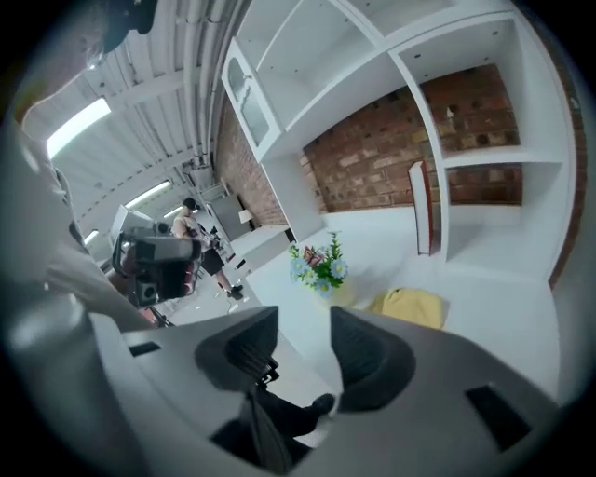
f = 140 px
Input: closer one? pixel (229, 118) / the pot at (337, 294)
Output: the pot at (337, 294)
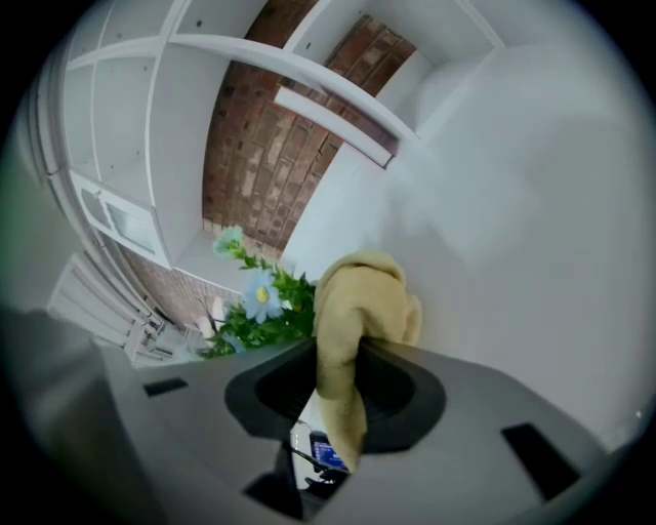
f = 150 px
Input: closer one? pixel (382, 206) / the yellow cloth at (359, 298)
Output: the yellow cloth at (359, 298)
